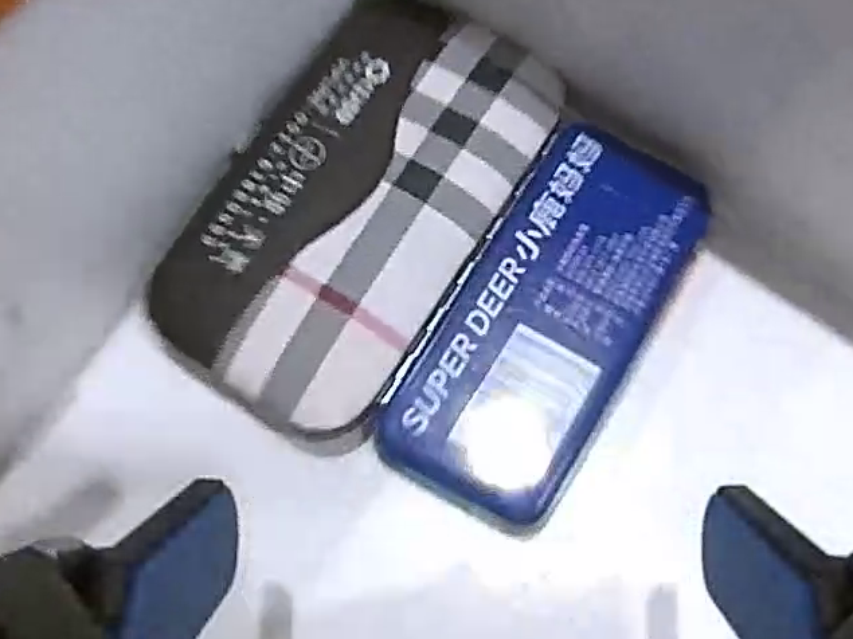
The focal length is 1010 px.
Operator: To move the view from the blue pack at (508, 385) over to the plaid pack at (306, 275), should the camera pan right or left?
Robot: left
Operator: Which direction, right or left in the image, do you nudge the blue pack at (508, 385) to move it nearer the plaid pack at (306, 275)?
Robot: left
